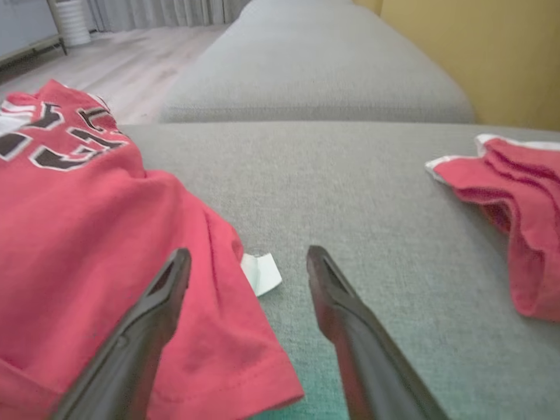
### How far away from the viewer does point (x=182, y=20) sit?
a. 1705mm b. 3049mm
b

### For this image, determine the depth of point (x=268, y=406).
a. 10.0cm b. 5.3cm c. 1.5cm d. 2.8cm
a

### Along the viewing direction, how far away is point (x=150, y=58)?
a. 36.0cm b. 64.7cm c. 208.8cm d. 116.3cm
c

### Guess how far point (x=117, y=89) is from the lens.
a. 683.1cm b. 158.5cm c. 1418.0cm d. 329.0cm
b

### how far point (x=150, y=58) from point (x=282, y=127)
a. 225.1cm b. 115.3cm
a

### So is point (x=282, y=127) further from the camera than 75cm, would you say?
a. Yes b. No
b

